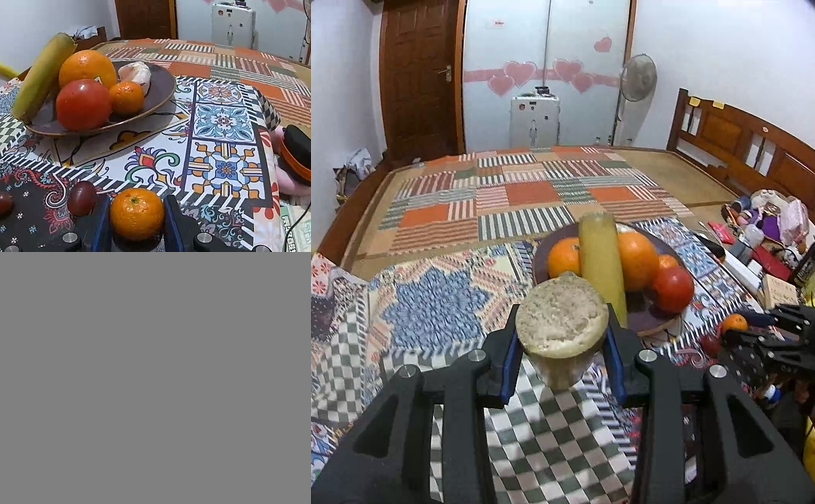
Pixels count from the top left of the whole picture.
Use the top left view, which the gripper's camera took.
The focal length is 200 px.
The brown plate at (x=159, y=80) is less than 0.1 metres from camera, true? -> No.
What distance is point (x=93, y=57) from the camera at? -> About 0.189 metres.
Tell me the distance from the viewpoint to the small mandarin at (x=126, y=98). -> About 0.180 metres.
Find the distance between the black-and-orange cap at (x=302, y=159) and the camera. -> About 0.272 metres.
